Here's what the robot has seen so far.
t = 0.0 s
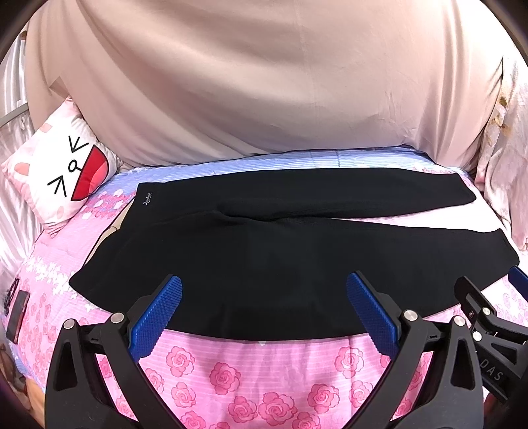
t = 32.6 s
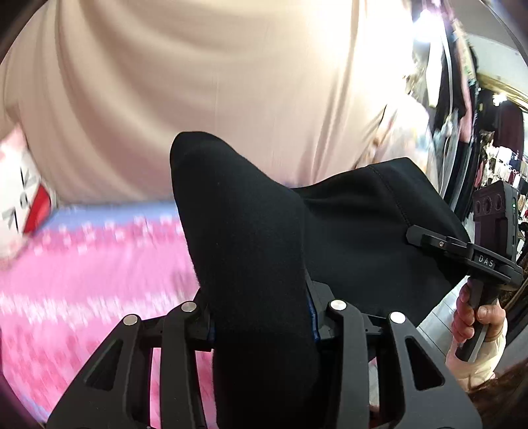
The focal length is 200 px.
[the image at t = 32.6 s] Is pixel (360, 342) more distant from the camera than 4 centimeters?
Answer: yes
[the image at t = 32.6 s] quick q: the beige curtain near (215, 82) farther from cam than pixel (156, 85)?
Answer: yes
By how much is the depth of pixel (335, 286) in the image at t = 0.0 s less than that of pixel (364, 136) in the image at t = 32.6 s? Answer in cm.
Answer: 51.1 centimeters
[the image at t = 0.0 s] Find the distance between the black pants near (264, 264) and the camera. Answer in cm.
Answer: approximately 27.8 centimeters
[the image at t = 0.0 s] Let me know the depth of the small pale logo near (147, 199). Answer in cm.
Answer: approximately 42.9 centimeters
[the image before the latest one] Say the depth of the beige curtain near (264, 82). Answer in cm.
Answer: approximately 33.3 centimeters
